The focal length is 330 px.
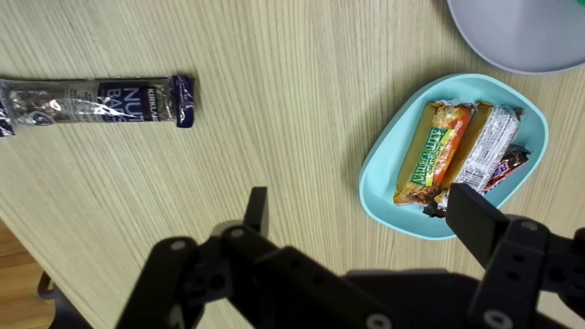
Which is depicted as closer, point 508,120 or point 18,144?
point 18,144

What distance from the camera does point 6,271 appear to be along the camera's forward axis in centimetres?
124.8

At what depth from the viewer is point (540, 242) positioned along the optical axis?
102 mm

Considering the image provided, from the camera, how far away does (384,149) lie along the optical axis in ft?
1.175

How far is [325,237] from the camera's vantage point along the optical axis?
16.35 inches

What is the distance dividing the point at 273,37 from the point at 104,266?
318mm

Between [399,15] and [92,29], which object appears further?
[399,15]

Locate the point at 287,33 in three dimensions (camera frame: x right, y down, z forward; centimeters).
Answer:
(-0.7, -11.0, 28.6)

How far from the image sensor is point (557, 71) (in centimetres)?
32.6

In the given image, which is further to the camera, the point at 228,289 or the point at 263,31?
the point at 263,31

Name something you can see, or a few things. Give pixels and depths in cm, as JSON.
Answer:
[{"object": "dark red wrapper", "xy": [510, 162], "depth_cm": 36.2}, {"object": "orange-and-green granola bar", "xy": [432, 155], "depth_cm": 33.8}, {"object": "white barcode label", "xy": [484, 146], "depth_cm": 33.8}, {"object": "dark blue nut bar", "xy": [123, 100], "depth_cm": 27.3}, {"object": "turquoise bowl", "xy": [381, 174], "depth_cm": 37.4}]

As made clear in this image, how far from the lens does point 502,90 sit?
31.9 cm

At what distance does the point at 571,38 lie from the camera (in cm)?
32.5

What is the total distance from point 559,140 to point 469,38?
204 millimetres

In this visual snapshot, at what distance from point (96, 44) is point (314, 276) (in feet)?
0.905

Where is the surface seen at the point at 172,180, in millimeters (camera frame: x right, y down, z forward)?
(-126, 20, 341)

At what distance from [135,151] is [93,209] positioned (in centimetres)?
8.4

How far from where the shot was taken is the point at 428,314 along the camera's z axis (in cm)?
7.9
